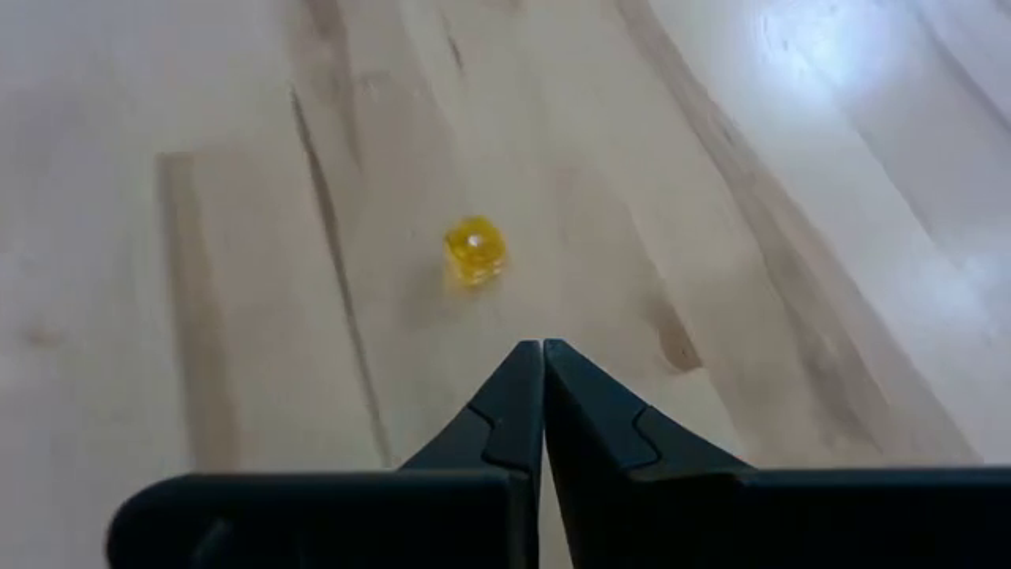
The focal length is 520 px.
Question: So how far away from us is the small yellow die in this picture?
Answer: 5.3 inches

Question: the small yellow die, width
Answer: 0.6 inches

